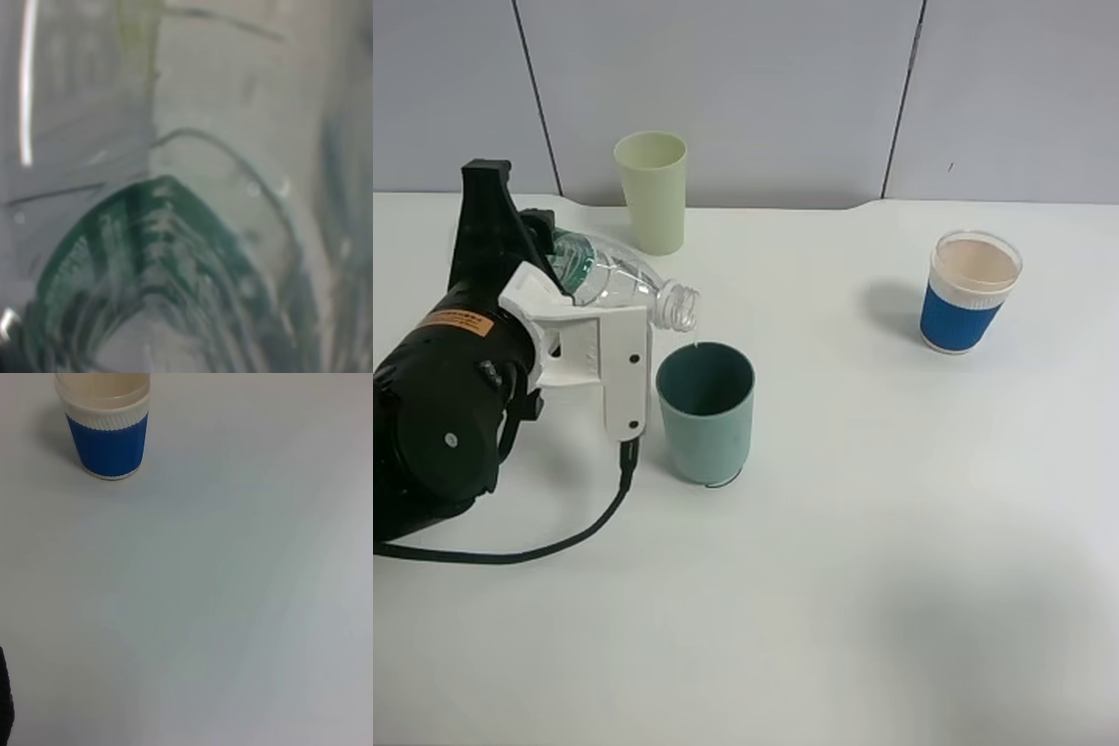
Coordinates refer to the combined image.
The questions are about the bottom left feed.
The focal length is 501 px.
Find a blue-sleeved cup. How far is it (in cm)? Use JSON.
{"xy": [104, 419], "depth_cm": 31.9}
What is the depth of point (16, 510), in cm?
34.6
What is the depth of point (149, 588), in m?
0.321
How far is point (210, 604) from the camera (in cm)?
32.0
